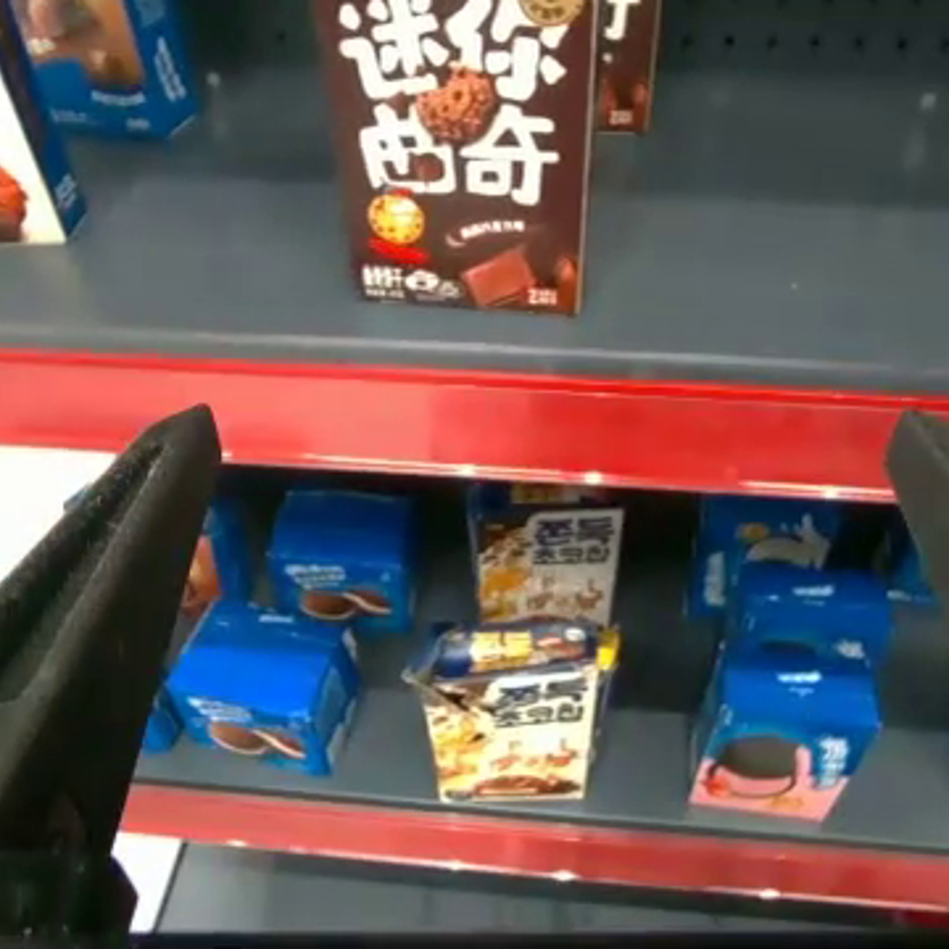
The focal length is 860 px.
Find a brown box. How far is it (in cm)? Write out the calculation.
Pixel: (460, 75)
Edge pixels: (338, 158), (589, 158)
Apparent size = 589 - 338 = 251 px
Actual size ≈ 8.8 cm
Distance = focal length * actual size / apparent size = 860 * 8.8 / 251 = 30.2 cm
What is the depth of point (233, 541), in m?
0.69
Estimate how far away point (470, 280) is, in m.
0.33
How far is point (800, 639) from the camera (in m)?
0.57
